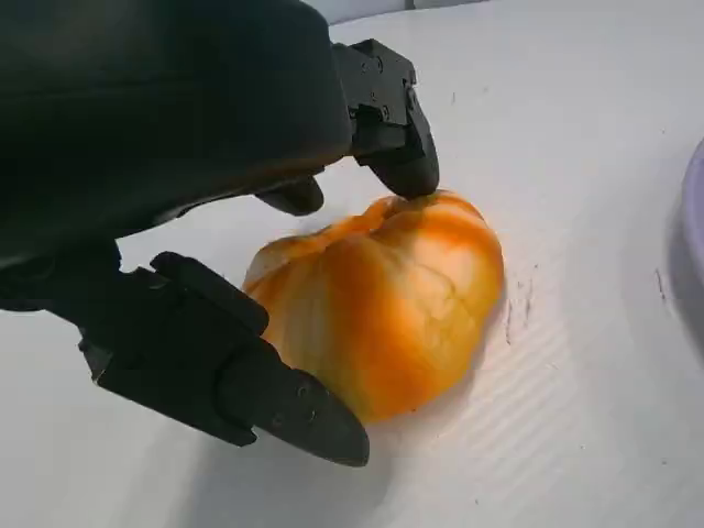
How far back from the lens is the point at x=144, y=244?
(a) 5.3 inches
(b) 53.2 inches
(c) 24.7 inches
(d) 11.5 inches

(d)

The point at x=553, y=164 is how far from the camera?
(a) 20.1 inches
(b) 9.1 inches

(b)

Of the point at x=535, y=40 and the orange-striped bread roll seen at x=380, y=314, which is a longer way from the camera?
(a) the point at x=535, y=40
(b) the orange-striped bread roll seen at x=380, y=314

(a)

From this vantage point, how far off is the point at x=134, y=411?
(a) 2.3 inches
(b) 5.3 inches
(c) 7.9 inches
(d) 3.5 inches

(c)

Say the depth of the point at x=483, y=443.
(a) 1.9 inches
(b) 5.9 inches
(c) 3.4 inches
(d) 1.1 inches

(b)

